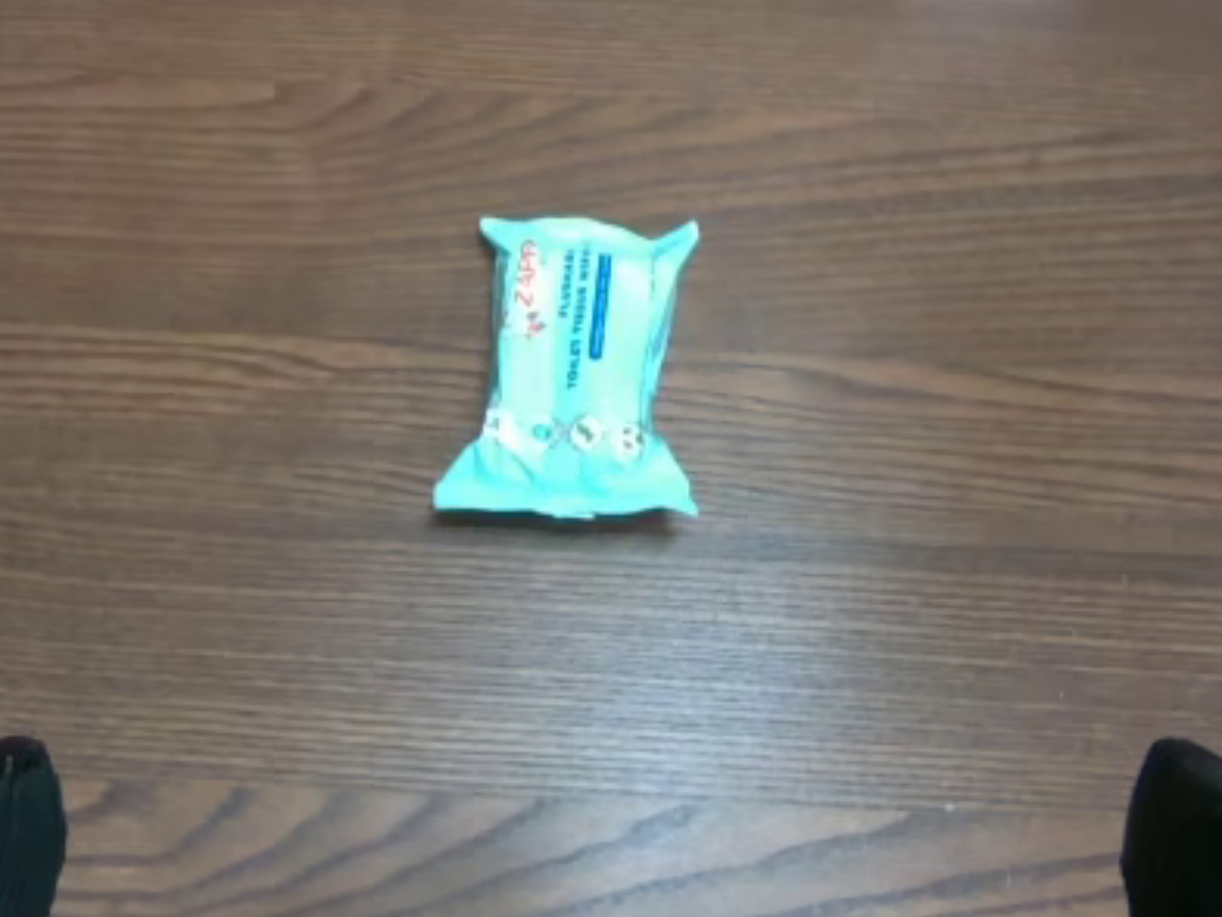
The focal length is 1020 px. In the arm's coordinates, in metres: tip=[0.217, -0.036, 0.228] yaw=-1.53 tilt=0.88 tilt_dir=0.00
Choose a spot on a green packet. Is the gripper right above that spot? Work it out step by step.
Green packet: at (568, 456)
Spot straight below the gripper: (524, 864)
Offset right in the picture ≈ 0.010 m
Offset up in the picture ≈ 0.126 m
Picture right, in the arm's axes = (cos(yaw), sin(yaw)) = (cos(-1.53), sin(-1.53)) = (0.041, -0.999)
Picture up, in the arm's axes = (-sin(yaw), cos(yaw)) = (0.999, 0.041)
Move = offset right × picture right + offset up × picture up = 0.010 × (0.041, -0.999) + 0.126 × (0.999, 0.041) = (0.126, -0.005) m
New position = tip + move = (0.217, -0.036) + (0.126, -0.005) = (0.343, -0.041) m
Distance to move = √(0.126² + (-0.005)²) = 0.126 m
Lined up (within 0.02 m)? 0.126 ≥ 0.02, so no
